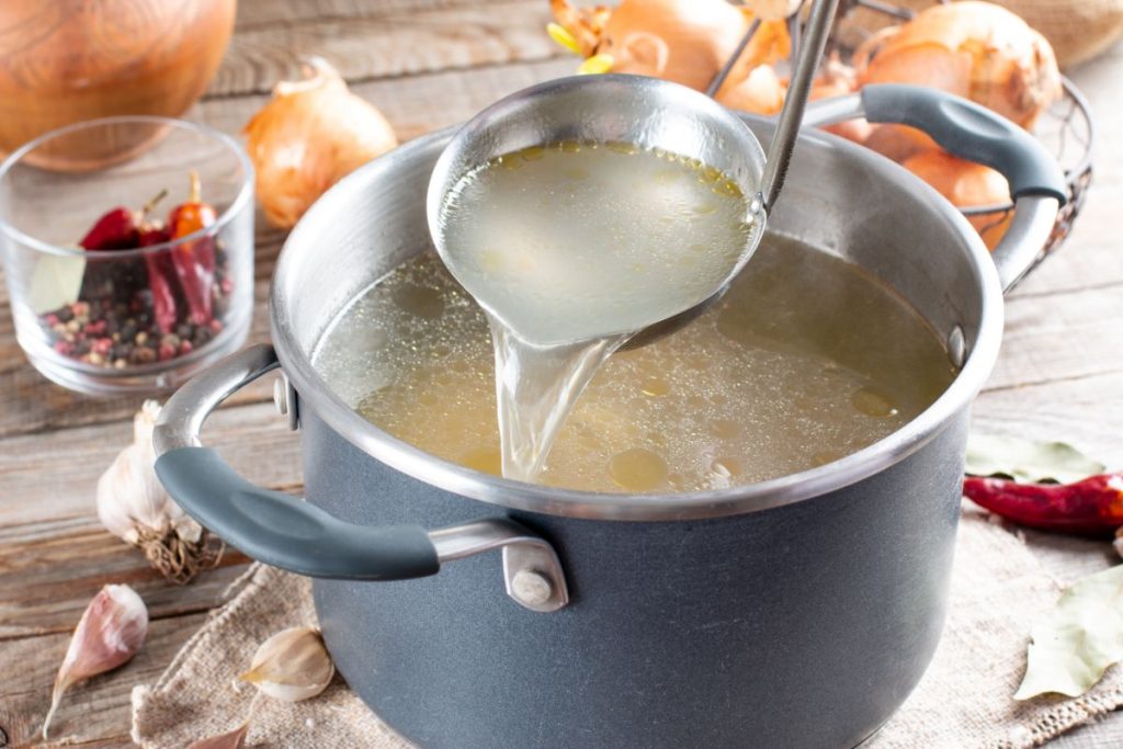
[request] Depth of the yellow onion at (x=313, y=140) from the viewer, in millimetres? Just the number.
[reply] 807
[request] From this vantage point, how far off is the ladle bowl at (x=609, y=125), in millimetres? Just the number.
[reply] 675
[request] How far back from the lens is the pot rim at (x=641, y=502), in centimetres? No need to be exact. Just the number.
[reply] 55
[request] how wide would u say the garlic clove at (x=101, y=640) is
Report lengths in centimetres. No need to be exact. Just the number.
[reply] 2
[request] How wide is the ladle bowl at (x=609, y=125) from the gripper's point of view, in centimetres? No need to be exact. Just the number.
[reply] 10
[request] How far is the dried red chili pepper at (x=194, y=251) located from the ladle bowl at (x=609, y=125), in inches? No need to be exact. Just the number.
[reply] 7
